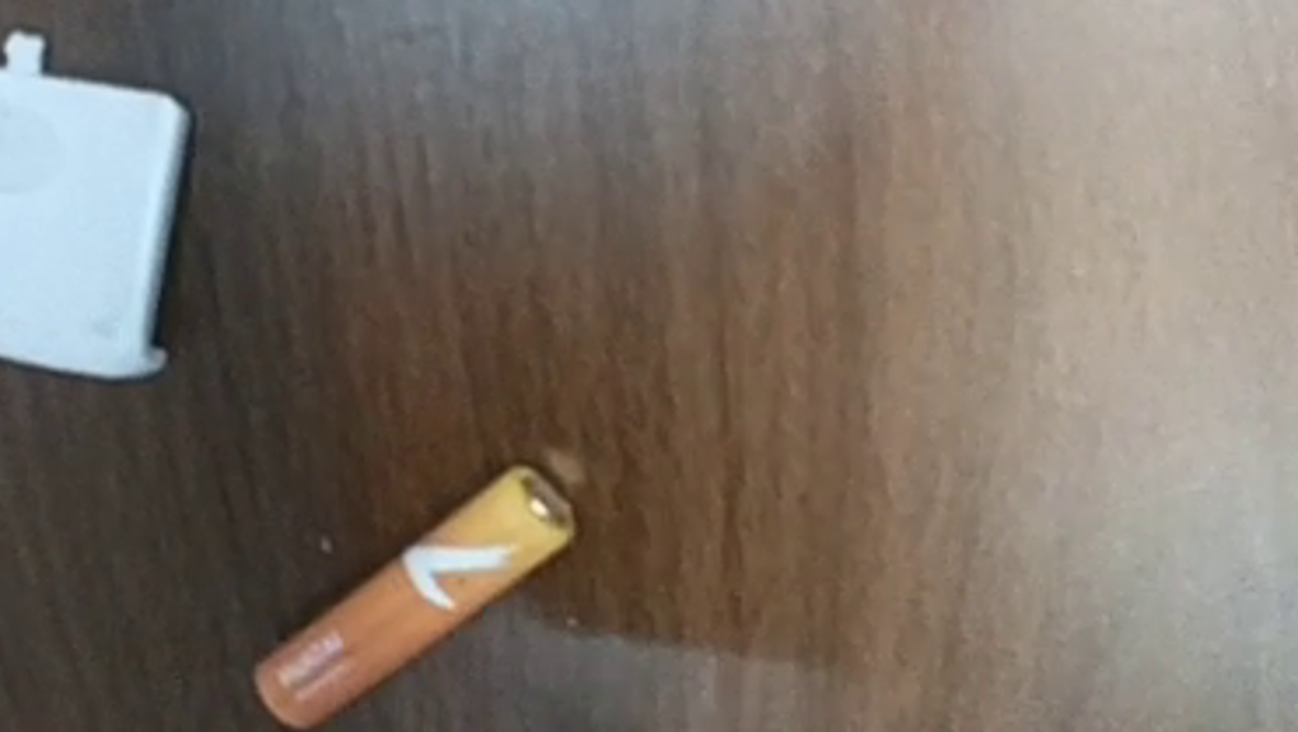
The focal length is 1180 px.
the orange battery observed depth (cm):
12.5
the orange battery width estimate (cm):
1.0
